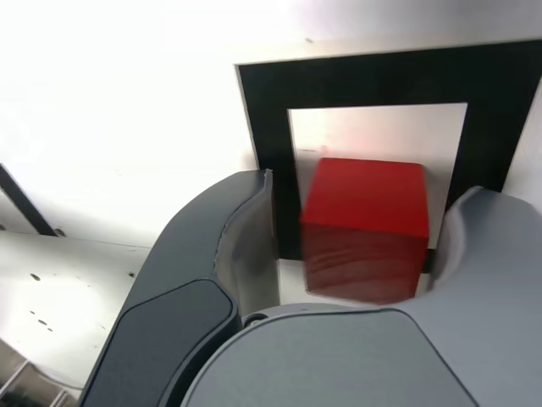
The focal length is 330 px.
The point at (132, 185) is 0.0 inches above the tabletop.
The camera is 4.6 inches above the tabletop.
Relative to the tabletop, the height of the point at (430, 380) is 3.6 inches.
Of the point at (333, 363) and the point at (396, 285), the point at (333, 363) is higher.
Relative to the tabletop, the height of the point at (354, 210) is 1.2 inches.
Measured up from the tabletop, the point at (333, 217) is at 1.4 inches.
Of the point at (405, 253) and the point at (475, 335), the point at (405, 253) is lower.
